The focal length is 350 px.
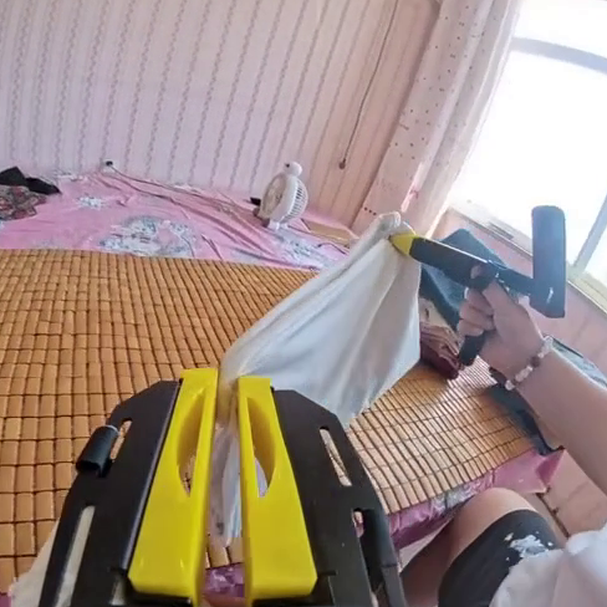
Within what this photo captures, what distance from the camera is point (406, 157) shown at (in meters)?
2.274

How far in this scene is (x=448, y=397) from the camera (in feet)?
2.622

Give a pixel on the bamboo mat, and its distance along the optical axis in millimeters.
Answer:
(6, 384), 367 millimeters

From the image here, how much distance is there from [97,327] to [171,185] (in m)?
1.370

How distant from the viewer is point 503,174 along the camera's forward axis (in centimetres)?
198.6

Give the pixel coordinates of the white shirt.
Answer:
(336, 340)

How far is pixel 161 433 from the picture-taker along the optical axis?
82 millimetres

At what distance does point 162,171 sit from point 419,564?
2.022 meters

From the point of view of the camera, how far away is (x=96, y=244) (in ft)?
2.816

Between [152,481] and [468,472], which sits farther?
[468,472]

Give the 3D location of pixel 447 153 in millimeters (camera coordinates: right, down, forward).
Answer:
(856, -888, 1943)

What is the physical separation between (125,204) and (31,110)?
2.834 feet

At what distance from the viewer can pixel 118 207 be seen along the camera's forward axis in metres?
1.200

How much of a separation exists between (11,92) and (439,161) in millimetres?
2321

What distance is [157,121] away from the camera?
1660 millimetres

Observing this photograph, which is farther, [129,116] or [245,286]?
[129,116]

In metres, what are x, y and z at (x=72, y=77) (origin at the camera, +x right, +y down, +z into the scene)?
(-1.047, -1.192, 1.323)

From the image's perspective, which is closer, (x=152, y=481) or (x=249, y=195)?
(x=152, y=481)

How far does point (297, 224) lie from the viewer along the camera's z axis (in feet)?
5.694
